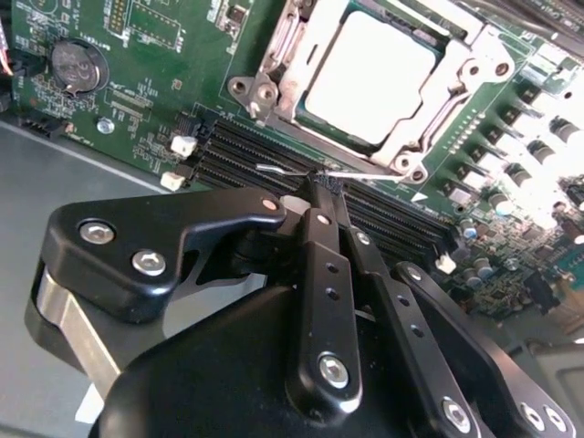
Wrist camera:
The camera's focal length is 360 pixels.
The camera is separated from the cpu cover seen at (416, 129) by 16 cm.
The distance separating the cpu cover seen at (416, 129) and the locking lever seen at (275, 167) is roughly 7 cm.
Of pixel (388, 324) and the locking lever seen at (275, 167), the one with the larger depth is the locking lever seen at (275, 167).
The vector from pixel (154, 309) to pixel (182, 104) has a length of 12 cm.
